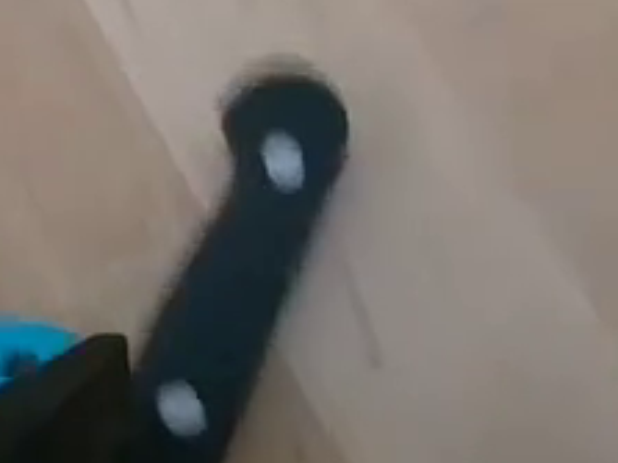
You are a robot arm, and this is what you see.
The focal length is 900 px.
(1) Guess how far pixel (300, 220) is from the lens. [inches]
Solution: 5.4 in
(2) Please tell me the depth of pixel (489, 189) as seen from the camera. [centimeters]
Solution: 15.0 cm
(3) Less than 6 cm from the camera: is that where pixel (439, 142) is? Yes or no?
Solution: no
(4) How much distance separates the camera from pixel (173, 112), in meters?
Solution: 0.151 m
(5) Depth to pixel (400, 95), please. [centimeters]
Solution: 15.3 cm
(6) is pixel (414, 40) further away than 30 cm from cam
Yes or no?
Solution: no
